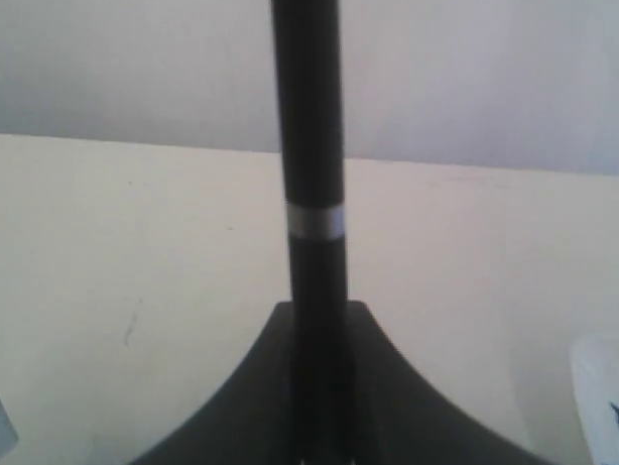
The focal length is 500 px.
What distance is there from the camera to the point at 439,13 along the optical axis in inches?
21.36

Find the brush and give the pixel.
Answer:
[316, 139]

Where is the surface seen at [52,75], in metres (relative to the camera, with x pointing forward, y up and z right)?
(0.637, 0.202, -0.329)

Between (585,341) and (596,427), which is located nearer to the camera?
(596,427)

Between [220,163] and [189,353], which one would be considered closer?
[189,353]

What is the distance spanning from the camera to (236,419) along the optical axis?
0.076 metres

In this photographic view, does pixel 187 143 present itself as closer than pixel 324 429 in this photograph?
No

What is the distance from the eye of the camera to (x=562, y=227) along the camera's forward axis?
50.3cm

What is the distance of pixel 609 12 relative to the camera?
52.7cm

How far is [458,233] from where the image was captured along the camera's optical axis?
491mm

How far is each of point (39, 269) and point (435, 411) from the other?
0.441 m

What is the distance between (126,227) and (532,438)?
0.383 metres

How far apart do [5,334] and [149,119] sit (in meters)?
0.363

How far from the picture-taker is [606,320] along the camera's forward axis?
41.2 centimetres

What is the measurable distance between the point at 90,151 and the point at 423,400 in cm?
59.1

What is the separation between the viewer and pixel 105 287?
1.391 feet

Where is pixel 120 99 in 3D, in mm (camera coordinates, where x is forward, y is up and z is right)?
(651, 175, -249)

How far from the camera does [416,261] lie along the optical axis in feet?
1.509
